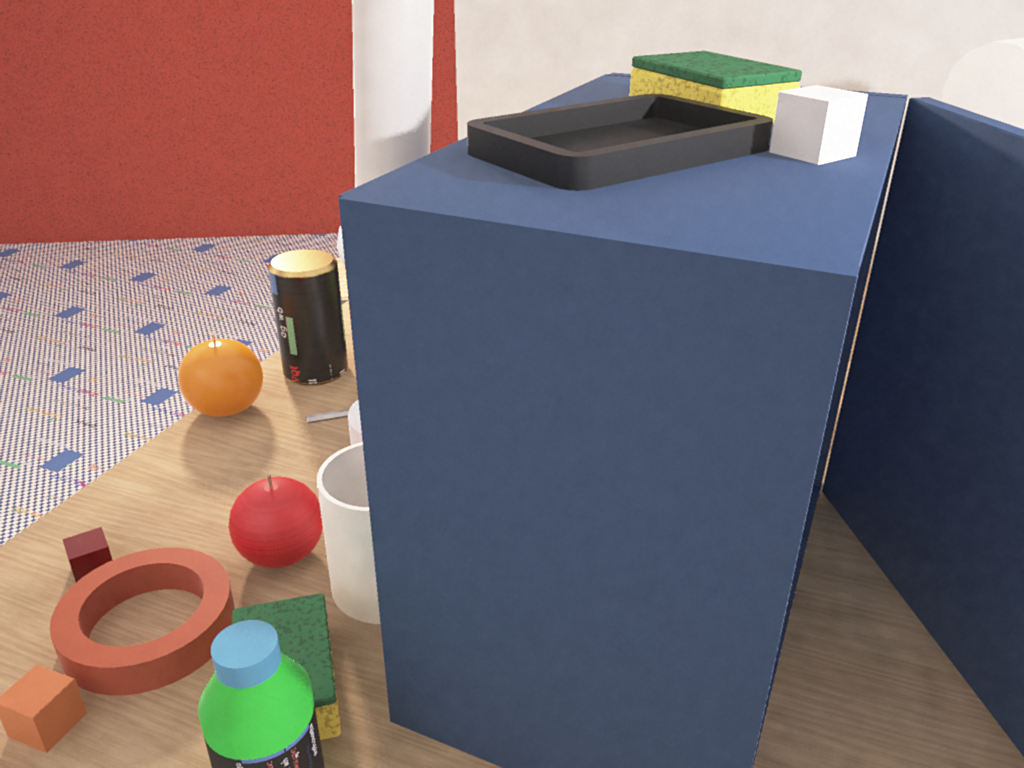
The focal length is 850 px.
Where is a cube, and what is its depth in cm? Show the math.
Position in the image: (817, 124)
Edge pixels: (775, 117), (859, 132)
Apparent span = sqrt((859 - 775)^2 + (132 - 117)^2) = 85 px
Actual span: about 4.0 cm
Distance from the camera = focal length * actual span / apparent span = 850 * 4.0 / 85 = 40.0 cm
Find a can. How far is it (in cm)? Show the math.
Position in the image: (309, 316)
Edge pixels: (300, 250), (317, 384)
Apparent span = sqrt((317 - 300)^2 + (384 - 250)^2) = 135 px
Actual span: about 13.2 cm
Distance from the camera = focal length * actual span / apparent span = 850 * 13.2 / 135 = 83.1 cm
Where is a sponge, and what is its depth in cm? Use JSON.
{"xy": [714, 79], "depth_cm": 44.4}
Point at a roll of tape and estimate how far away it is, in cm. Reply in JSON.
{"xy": [156, 655], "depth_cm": 50.9}
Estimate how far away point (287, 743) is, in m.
0.401
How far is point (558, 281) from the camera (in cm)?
31.9
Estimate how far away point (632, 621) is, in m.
0.380
